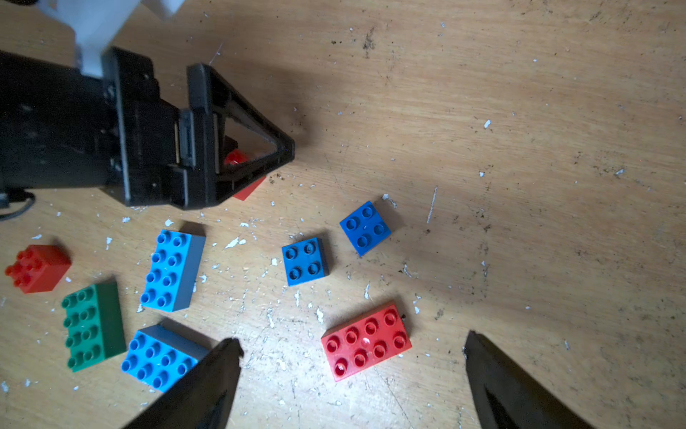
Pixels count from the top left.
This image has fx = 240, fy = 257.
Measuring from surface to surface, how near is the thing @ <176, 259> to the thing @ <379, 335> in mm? 128
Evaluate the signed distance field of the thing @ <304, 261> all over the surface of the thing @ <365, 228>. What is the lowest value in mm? 21
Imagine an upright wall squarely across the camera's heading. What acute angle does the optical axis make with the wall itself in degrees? 13
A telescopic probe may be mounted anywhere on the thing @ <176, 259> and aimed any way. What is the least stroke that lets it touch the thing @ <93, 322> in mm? 39
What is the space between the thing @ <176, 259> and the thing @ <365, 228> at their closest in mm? 131
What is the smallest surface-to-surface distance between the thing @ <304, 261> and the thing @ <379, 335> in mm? 36
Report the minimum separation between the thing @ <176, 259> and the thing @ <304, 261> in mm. 84
